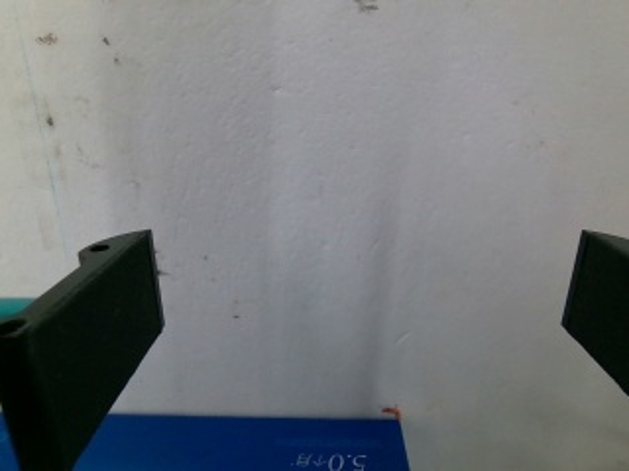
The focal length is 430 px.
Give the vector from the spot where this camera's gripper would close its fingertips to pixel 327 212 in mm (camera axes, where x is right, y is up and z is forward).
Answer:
(-7, 17, 74)

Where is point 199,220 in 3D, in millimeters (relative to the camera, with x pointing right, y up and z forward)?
(-51, 7, 190)

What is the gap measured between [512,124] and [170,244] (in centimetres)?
15.6

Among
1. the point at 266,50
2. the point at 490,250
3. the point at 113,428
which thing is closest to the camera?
the point at 266,50

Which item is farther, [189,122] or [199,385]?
[199,385]

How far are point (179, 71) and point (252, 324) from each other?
0.116 m

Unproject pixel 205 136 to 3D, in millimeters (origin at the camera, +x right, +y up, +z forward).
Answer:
(-45, 41, 179)

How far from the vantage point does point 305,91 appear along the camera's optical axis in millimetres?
172

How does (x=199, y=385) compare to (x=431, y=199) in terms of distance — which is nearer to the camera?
(x=431, y=199)

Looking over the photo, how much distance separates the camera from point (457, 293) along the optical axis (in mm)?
196

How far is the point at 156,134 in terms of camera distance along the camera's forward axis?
0.179 metres

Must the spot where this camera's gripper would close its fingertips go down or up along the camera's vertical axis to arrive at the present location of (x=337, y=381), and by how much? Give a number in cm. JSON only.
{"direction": "down", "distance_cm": 6.5}

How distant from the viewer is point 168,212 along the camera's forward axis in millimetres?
189

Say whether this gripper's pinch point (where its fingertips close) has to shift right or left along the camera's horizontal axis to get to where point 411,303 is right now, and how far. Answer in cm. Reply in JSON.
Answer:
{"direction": "right", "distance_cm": 3.3}

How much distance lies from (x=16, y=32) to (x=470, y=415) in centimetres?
26.6

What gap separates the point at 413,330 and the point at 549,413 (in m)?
0.087

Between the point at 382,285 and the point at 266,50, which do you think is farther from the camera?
the point at 382,285

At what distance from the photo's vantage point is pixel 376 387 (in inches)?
8.36

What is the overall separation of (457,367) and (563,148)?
11.2 cm

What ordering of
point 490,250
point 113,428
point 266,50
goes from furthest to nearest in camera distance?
point 113,428
point 490,250
point 266,50

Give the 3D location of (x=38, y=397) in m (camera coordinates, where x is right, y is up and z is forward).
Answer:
(-0.038, -0.022, 0.059)

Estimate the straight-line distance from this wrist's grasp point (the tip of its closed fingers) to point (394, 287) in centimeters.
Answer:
8.8

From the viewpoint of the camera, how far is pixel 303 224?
0.189 m

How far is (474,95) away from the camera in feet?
0.559

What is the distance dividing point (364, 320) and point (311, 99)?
0.103 metres

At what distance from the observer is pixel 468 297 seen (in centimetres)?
19.7

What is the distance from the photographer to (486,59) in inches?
6.55
